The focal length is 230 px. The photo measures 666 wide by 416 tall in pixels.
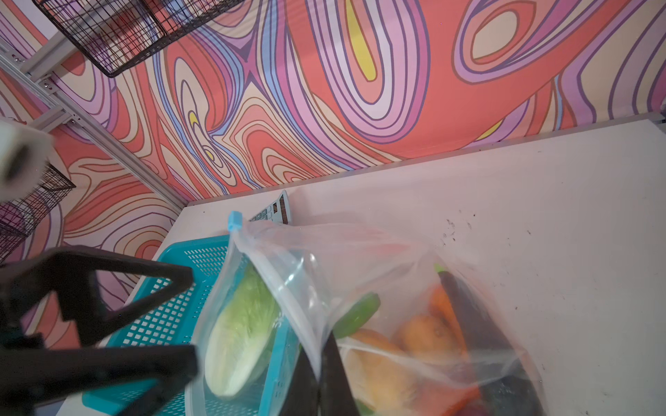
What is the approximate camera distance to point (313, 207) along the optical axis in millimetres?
562

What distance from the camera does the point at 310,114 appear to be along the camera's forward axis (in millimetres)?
526

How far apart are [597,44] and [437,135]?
23.5 centimetres

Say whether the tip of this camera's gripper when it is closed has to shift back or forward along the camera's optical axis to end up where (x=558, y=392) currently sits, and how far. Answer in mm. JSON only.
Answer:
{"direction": "forward", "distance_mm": 148}

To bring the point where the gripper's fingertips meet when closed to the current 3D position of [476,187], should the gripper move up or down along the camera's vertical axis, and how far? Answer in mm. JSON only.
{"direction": "up", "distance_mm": 84}

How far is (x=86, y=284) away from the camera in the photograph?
15.9cm

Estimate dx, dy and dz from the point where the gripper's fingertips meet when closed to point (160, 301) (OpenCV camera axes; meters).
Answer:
(-0.123, 0.018, 0.088)

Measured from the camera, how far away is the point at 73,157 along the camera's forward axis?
623 millimetres

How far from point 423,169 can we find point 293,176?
34.3 cm

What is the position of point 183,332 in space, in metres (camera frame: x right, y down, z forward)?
(-0.286, 0.245, 0.490)

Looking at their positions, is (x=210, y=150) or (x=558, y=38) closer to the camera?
(x=558, y=38)

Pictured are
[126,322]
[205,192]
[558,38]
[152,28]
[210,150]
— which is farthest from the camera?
[205,192]

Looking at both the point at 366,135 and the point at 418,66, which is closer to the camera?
the point at 418,66

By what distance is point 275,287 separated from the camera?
82 millimetres

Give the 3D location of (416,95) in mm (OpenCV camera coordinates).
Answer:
(187, -204, 450)

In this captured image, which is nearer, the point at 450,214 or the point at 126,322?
the point at 126,322

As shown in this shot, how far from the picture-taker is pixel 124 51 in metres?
0.438

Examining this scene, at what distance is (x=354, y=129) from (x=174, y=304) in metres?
0.530

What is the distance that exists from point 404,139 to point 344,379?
52.3 cm

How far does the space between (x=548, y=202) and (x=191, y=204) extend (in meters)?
0.949

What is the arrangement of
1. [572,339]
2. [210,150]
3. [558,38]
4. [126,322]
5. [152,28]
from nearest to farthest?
1. [126,322]
2. [572,339]
3. [558,38]
4. [152,28]
5. [210,150]

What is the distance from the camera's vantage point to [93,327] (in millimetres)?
164

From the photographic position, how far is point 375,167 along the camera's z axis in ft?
1.891

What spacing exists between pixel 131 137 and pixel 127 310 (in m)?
0.714

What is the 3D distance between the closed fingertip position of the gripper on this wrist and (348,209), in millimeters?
424

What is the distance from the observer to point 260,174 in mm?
694

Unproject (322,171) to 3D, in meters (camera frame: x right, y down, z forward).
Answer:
(0.007, -0.091, 0.636)
